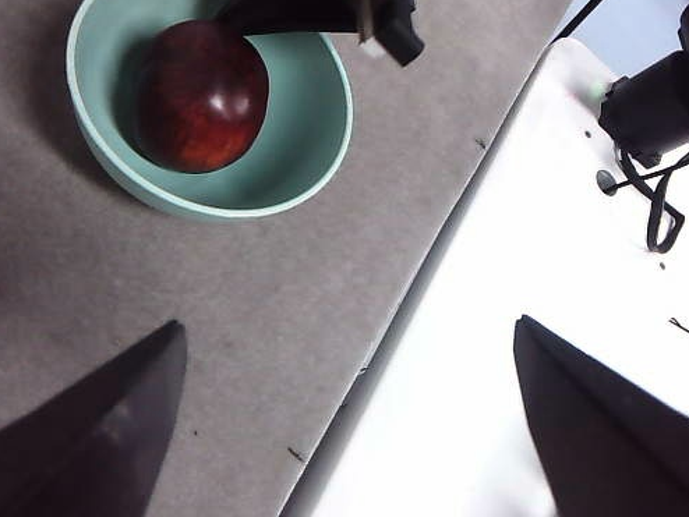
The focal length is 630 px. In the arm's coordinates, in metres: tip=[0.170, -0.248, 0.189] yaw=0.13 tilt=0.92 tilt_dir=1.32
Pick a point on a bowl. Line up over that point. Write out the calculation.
Bowl: at (314, 148)
Spot straight below the gripper: (175, 429)
Gap right in the image: about 0.040 m
Gap up in the image: about 0.119 m
Image right, in the arm's axes = (cos(yaw), sin(yaw)) = (cos(0.13), sin(0.13)) = (0.992, 0.130)
Image up, in the arm's axes = (-sin(yaw), cos(yaw)) = (-0.130, 0.992)
Move = gap right * image right + gap up * image up = 0.040 * (0.992, 0.130) + 0.119 * (-0.130, 0.992) = (0.024, 0.123) m
Target = tip + move = (0.170, -0.248) + (0.024, 0.123) = (0.194, -0.125) m
Distance to move = sqrt(0.024^2 + 0.123^2) = 0.125 m
Lined up to begin with (within 0.02 m)? 0.125 >= 0.02, so no
